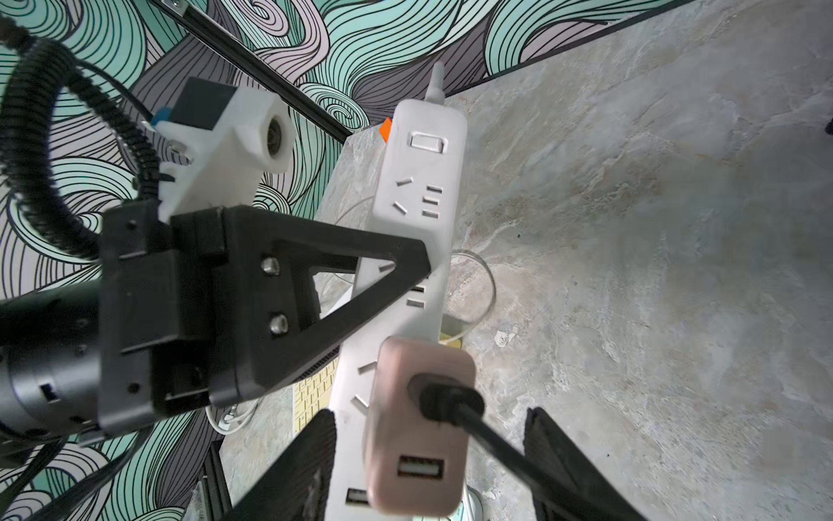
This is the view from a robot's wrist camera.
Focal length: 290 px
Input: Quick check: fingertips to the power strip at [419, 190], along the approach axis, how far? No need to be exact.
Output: Roughly 8 cm.
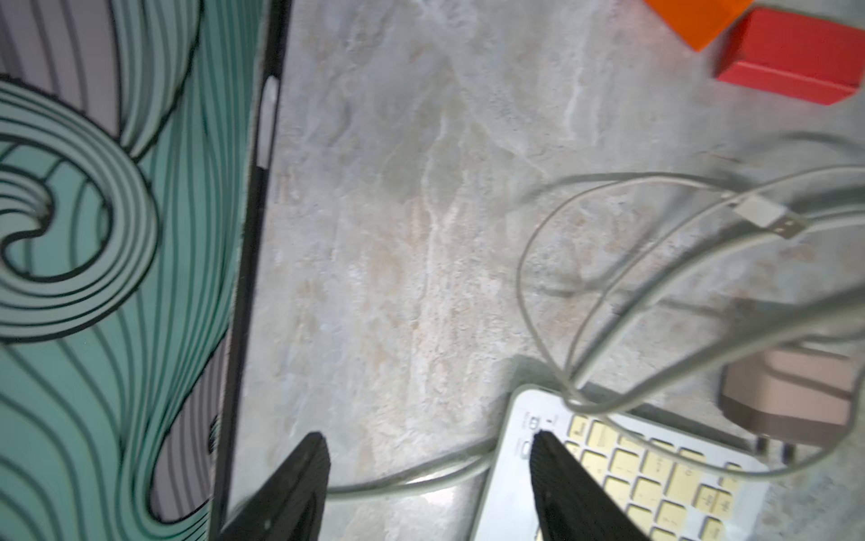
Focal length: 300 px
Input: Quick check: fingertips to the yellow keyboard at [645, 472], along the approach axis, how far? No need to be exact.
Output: Roughly 6 cm.
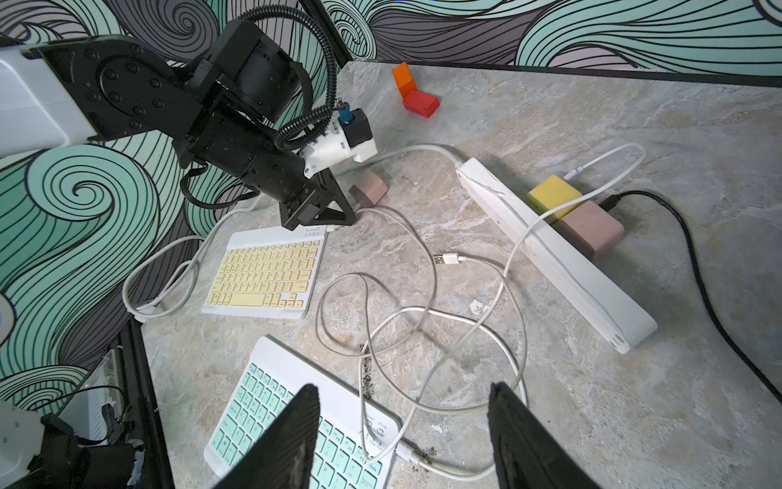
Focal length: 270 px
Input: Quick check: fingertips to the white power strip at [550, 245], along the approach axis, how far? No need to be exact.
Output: Roughly 15 cm.
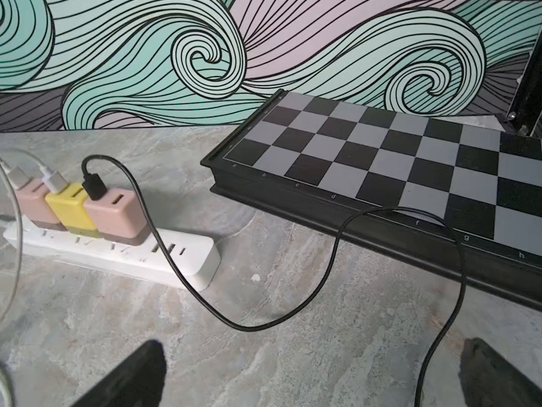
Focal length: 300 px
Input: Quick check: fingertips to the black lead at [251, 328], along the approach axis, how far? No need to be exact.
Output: Roughly 11 cm.
